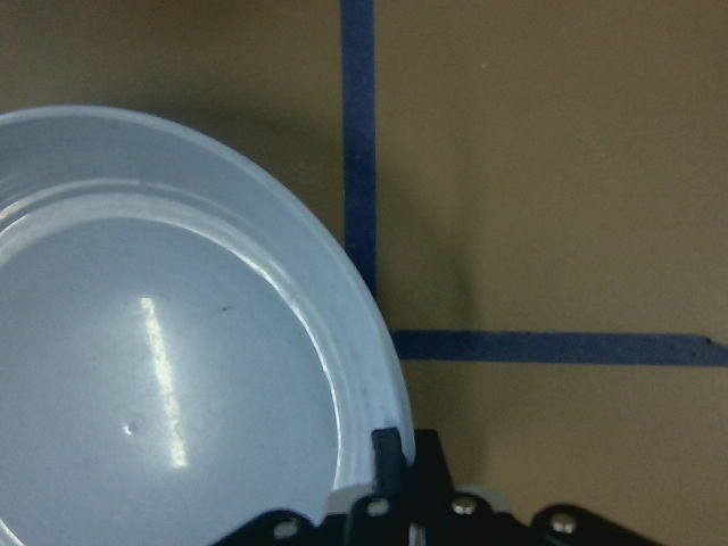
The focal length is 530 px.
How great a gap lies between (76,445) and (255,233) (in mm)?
97

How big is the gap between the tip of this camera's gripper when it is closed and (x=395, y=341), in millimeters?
37

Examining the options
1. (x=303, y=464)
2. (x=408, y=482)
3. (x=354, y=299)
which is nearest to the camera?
(x=408, y=482)

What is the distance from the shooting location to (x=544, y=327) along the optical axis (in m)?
0.164

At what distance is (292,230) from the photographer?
0.150 metres

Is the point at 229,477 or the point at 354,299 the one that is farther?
the point at 229,477

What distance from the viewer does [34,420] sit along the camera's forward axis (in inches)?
6.97

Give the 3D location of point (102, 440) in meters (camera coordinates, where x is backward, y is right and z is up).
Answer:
(-0.177, -0.088, -0.056)

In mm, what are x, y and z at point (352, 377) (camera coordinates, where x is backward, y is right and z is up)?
(-160, -4, -31)

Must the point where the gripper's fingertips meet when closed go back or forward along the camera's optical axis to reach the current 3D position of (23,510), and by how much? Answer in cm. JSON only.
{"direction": "forward", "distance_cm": 2.0}

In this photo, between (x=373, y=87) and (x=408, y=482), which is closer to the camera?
(x=408, y=482)

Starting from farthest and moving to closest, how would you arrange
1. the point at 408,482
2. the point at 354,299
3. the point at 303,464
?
the point at 303,464 > the point at 354,299 > the point at 408,482

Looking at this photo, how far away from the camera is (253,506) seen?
174 mm

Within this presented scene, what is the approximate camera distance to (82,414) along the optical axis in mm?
176

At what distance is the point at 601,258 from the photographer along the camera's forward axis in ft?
0.524

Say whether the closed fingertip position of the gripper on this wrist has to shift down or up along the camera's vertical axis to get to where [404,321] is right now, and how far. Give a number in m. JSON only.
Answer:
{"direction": "up", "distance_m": 0.042}

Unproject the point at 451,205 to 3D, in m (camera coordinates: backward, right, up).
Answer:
(-0.162, 0.026, 0.021)

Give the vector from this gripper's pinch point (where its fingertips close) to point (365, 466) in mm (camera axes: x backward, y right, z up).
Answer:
(-1, -12, -2)

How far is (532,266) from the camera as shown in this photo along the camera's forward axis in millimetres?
162

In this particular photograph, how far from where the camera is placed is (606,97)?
15.3cm

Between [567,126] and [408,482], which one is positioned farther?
[567,126]

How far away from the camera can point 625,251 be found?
15.9cm

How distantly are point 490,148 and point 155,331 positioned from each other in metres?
0.119

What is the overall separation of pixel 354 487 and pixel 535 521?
0.044 metres

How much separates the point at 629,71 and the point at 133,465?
0.650ft

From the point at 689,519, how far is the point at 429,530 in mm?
111

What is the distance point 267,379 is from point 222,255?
0.042 meters
